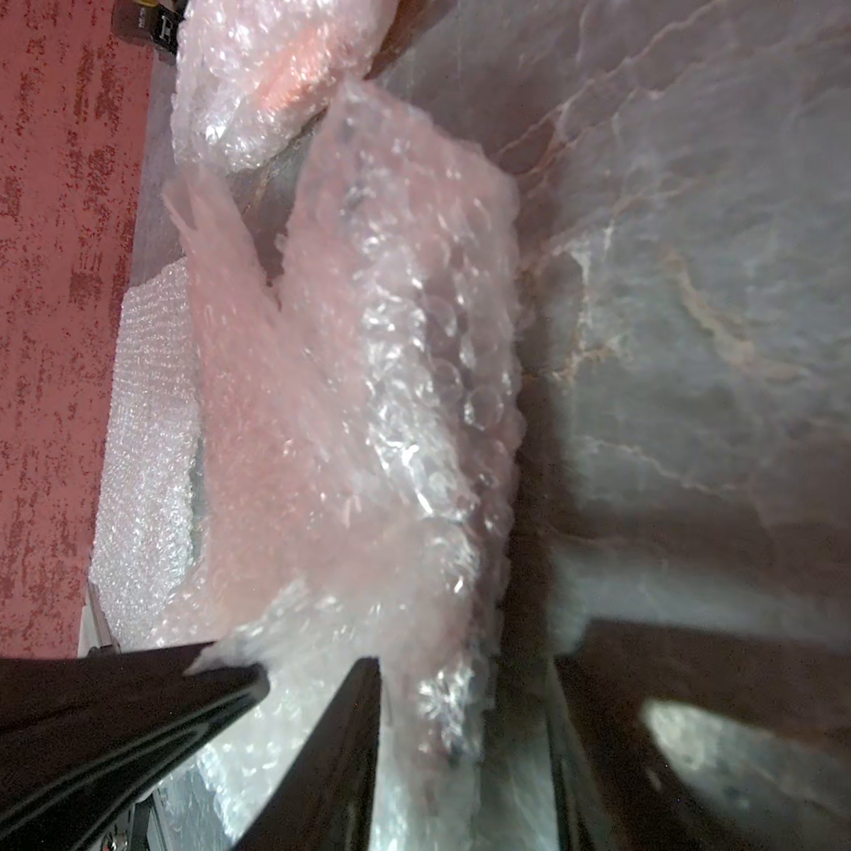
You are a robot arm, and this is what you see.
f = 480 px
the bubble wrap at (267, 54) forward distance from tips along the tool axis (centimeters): 13
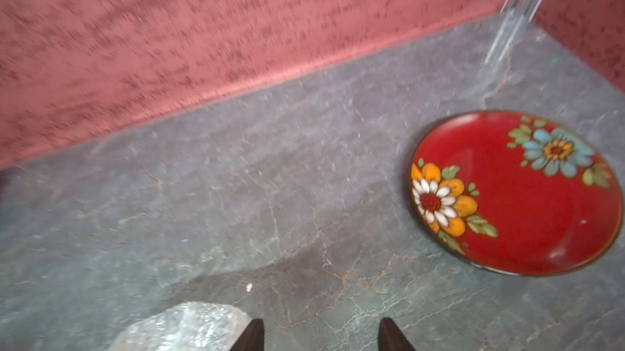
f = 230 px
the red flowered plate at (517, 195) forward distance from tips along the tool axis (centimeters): 13
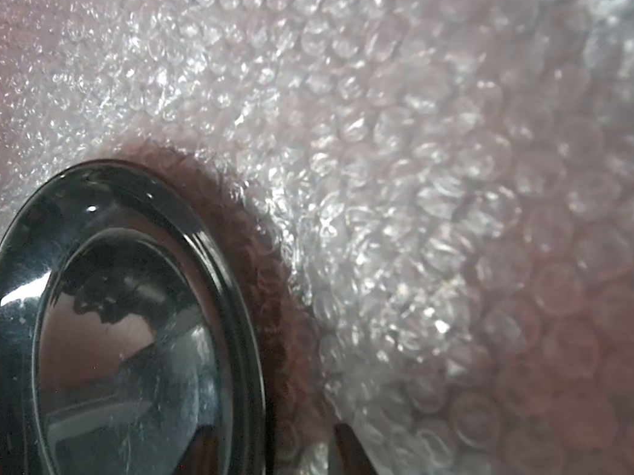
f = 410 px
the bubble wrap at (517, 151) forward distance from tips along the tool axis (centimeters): 3
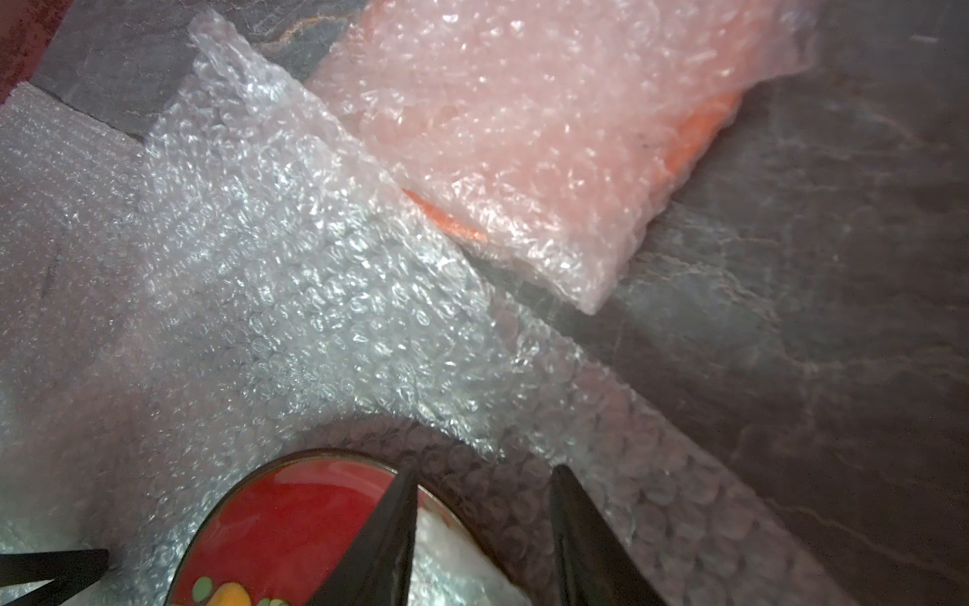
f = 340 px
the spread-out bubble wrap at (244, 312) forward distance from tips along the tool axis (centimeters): 9
